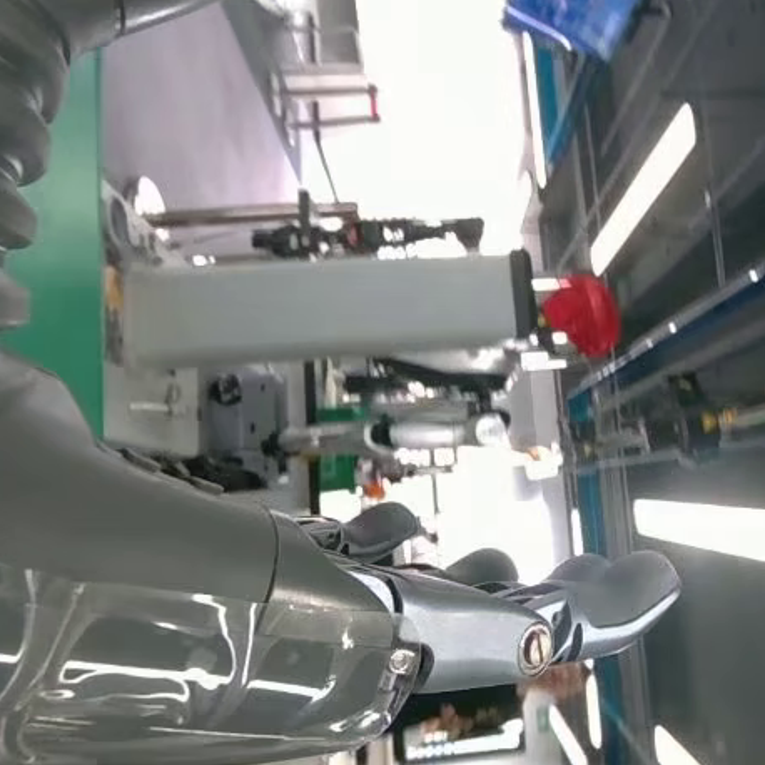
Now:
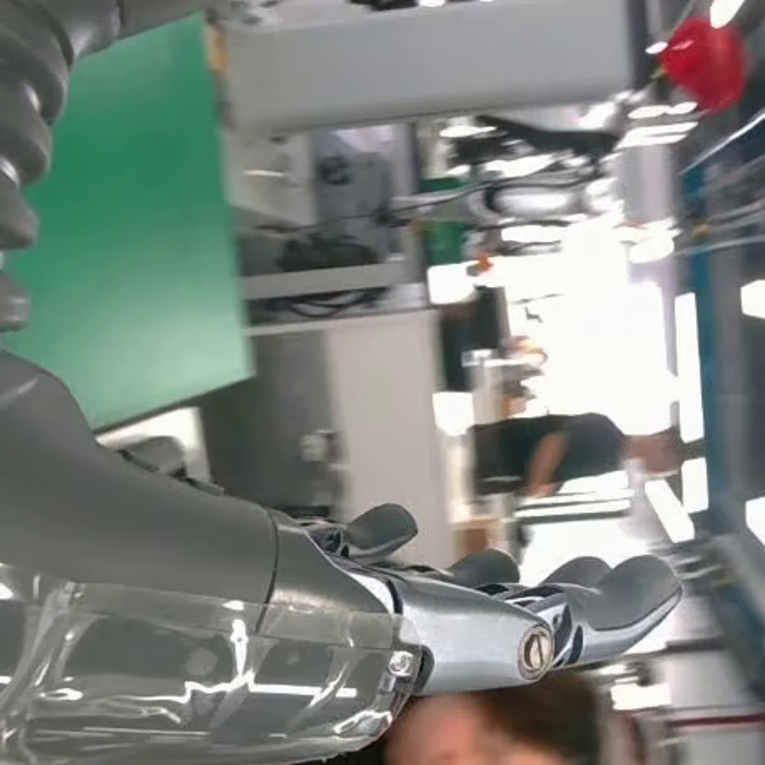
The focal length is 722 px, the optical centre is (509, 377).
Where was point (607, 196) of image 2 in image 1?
[495, 432]
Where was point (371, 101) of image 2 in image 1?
[267, 341]
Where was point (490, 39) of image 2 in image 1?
[386, 291]
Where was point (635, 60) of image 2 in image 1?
[521, 316]
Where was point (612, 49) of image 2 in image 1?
[500, 306]
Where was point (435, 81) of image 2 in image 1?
[332, 326]
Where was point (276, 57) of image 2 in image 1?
[175, 298]
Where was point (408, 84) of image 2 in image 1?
[305, 328]
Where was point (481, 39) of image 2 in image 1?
[378, 291]
